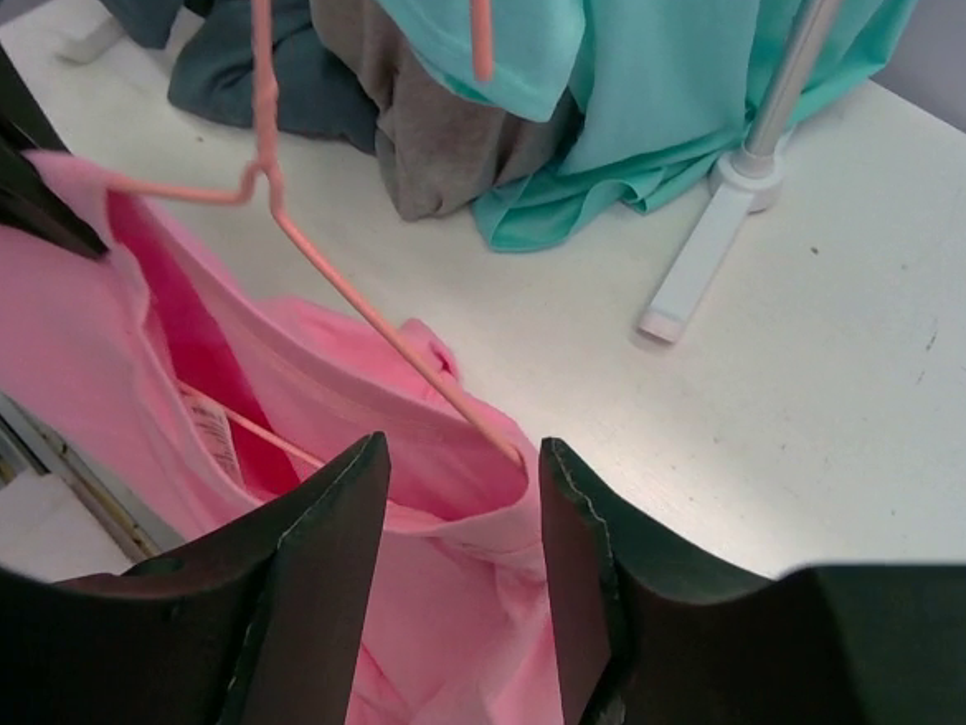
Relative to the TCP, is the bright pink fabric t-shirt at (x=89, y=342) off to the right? no
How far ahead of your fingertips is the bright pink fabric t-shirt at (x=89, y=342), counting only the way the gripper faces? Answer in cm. Projected onto the approach axis, the distance from the fingertips to the bright pink fabric t-shirt at (x=89, y=342) comes to 9.6 cm.
